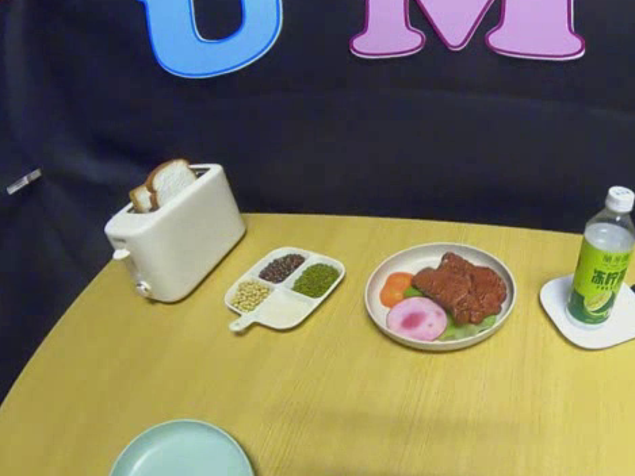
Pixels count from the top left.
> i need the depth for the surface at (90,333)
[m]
About 0.727 m from the camera.
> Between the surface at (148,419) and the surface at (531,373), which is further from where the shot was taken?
It would be the surface at (148,419).
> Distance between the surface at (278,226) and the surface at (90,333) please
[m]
Roughly 0.433 m in a straight line.
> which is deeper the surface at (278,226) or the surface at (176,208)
It's the surface at (278,226).
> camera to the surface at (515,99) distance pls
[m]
Estimated at 0.633 m.
